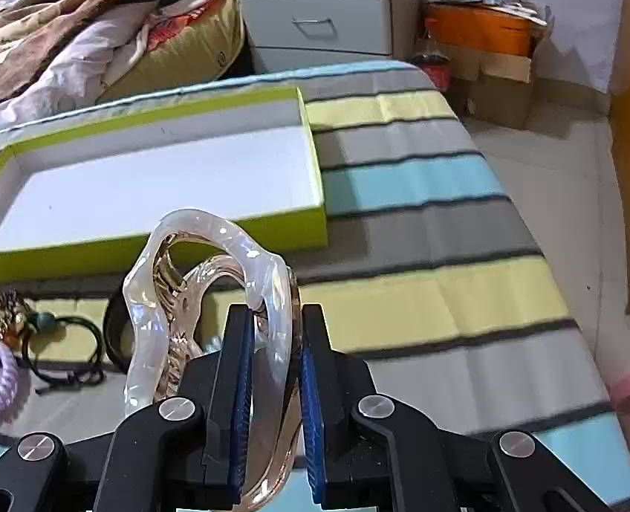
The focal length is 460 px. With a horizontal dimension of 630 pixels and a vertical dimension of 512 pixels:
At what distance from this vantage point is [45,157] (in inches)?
14.28

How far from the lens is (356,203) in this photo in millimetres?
300

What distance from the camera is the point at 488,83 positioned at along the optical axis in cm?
112.3

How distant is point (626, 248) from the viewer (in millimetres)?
850

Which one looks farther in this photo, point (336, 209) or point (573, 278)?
point (573, 278)

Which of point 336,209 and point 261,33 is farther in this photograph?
point 261,33

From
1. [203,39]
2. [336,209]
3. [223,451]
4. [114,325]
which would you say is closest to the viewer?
[223,451]

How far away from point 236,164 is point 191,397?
27.6 cm

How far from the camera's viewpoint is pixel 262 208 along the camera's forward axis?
0.999 ft

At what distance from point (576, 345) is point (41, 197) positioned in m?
0.40

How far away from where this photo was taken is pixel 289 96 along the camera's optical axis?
14.07 inches

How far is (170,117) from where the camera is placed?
35.8 cm

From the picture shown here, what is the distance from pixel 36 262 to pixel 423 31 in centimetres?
118.9

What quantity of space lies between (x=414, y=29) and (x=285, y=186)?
3.413 feet

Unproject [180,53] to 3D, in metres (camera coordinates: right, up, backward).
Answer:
(-0.303, 0.462, -0.941)

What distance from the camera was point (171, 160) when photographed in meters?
0.35

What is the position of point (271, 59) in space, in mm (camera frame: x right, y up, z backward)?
(-108, 509, -1111)

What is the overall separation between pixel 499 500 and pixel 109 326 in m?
0.22

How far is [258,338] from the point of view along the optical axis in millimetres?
110

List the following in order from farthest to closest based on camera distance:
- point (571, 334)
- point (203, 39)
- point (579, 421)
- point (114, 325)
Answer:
point (203, 39)
point (114, 325)
point (571, 334)
point (579, 421)

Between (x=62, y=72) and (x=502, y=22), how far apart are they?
105.0 cm

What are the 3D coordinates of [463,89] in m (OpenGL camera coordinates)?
(0.423, 0.451, -1.172)

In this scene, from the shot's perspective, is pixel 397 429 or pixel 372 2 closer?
pixel 397 429
